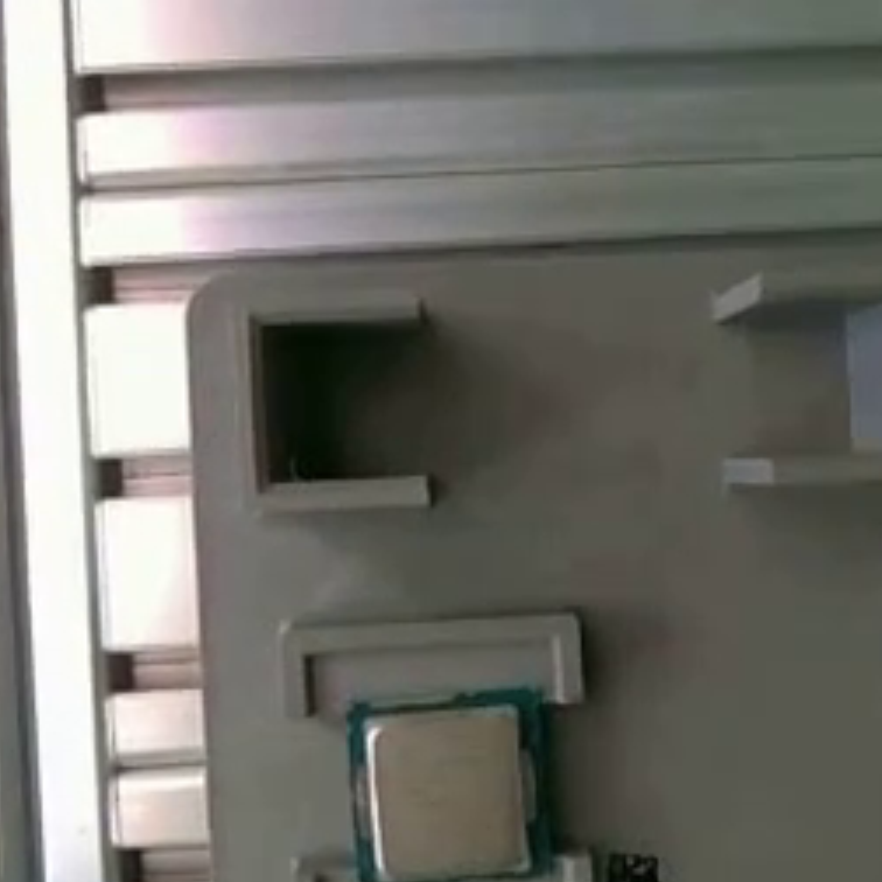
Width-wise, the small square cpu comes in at 0.04 meters.
